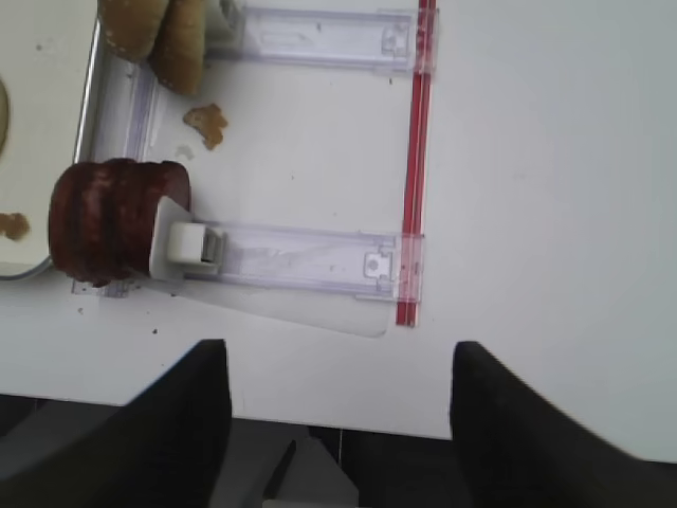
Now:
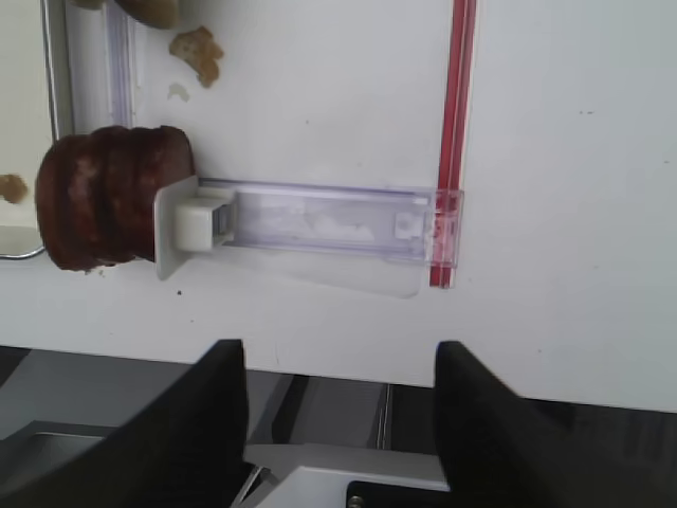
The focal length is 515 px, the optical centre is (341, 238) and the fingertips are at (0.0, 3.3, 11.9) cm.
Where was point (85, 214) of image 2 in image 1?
[93, 214]
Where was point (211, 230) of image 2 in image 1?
[202, 242]
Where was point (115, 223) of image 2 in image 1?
[118, 228]
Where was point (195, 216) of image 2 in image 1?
[189, 230]
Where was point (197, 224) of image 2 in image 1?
[190, 237]
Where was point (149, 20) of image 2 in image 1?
[171, 83]
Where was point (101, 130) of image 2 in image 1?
[115, 159]
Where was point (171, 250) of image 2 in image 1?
[164, 261]
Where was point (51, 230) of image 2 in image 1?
[59, 226]
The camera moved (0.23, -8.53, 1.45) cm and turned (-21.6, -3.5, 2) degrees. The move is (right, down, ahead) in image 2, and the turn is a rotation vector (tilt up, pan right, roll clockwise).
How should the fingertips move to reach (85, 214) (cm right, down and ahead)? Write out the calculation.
Match in image 1: (93, 214)
Lens distortion: small
Without the rotation = (93, 214) rotated by (21.6, 3.5, -2) degrees = (106, 19)
Parallax in y = 19 - 214 = -195 px
Pixels from centre = 19 - 238 = -219 px
Depth = (focal length × move down - pixels from centre × move ahead) / parallax = (515 × (-8.53) - (-219) × 1.45) / (-195) = (-4392.95 - (-317.55)) / (-195) = -4075.4 / (-195) = 20.9 cm
Right of the camera = (x - centre x) × depth / focal length = (85 - 341) × 20.9 / 515 = -10.4 cm
Down from the camera = (y - centre y) × depth / focal length = (214 - 238) × 20.9 / 515 = -1.0 cm
From the fingertips = (right, down, depth) - fingertips = (-10.4, -1.0, 20.9) - (0.0, 3.3, 11.9) = (-10.4, -4.3, 9.0) cm
Between the fingers? no
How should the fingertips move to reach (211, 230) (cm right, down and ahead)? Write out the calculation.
Match in image 1: (202, 242)
Lens distortion: small
Without the rotation = (202, 242) rotated by (21.6, 3.5, -2) degrees = (224, 45)
Parallax in y = 45 - 230 = -185 px
Pixels from centre = 45 - 238 = -193 px
Depth = (focal length × move down - pixels from centre × move ahead) / parallax = (515 × (-8.53) - (-193) × 1.45) / (-185) = (-4392.95 - (-279.85)) / (-185) = -4113.1 / (-185) = 22.2 cm
Right of the camera = (x - centre x) × depth / focal length = (211 - 341) × 22.2 / 515 = -5.6 cm
Down from the camera = (y - centre y) × depth / focal length = (230 - 238) × 22.2 / 515 = -0.3 cm
From the fingertips = (right, down, depth) - fingertips = (-5.6, -0.3, 22.2) - (0.0, 3.3, 11.9) = (-5.6, -3.6, 10.3) cm
Between the fingers? no
